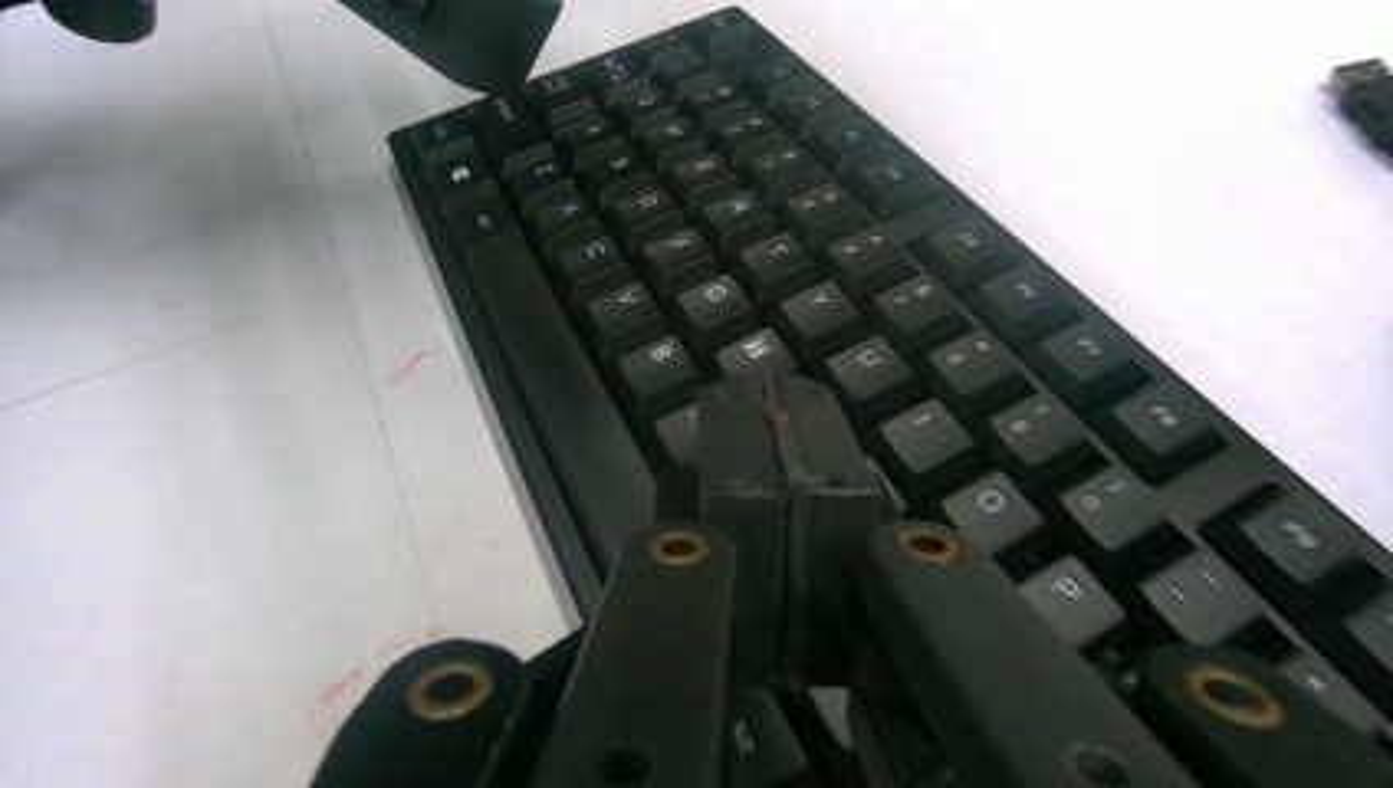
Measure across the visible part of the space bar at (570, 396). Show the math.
Real span ~ 1.7 cm
Edges: (530, 416), (601, 382)
Span in the image = sqrt((601 - 530)**2 + (416 - 382)**2) = 79 px
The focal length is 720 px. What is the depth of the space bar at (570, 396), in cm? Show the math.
Distance from the camera = focal length * real span / span in the image = 720 * 1.7 / 79 = 15.5 cm
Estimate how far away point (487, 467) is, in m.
0.17
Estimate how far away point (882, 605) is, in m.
0.07
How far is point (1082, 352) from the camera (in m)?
0.14
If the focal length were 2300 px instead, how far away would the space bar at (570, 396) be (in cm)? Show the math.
Distance from the camera = focal length * real span / span in the image = 2300 * 1.7 / 79 = 49.5 cm
